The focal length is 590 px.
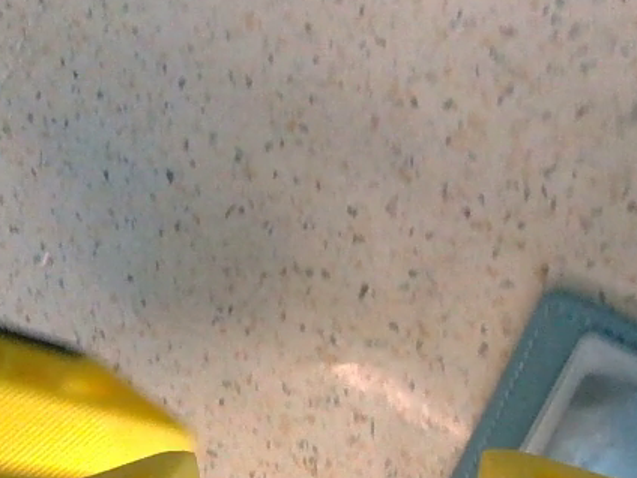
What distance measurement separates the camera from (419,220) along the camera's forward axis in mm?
152

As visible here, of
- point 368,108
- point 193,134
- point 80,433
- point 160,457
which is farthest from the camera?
point 193,134

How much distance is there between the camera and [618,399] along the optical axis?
0.410 ft

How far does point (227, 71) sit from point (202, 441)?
0.395 ft

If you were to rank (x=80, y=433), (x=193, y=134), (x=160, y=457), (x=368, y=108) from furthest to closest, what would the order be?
1. (x=193, y=134)
2. (x=368, y=108)
3. (x=80, y=433)
4. (x=160, y=457)

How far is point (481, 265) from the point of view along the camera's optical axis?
0.479 ft

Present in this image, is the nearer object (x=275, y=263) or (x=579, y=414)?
(x=579, y=414)

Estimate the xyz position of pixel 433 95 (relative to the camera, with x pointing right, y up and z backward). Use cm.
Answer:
(2.8, 3.5, -14.6)

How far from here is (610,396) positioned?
126mm

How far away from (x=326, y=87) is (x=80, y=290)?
121 mm

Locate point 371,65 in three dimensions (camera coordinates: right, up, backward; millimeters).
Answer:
(14, 44, -152)

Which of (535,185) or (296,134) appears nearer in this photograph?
(535,185)

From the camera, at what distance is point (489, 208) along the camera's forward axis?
14.3cm

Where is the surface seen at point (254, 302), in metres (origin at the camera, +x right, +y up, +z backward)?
(-0.019, -0.020, -0.180)

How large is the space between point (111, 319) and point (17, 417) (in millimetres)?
88

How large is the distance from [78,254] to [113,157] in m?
0.040

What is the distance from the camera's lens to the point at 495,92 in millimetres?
139

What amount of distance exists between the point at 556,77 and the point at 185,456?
0.363ft

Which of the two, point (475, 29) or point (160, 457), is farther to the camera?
point (475, 29)

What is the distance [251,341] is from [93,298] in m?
0.068

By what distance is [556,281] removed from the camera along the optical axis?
138mm

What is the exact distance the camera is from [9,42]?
214 millimetres

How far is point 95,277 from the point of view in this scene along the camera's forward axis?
0.210m
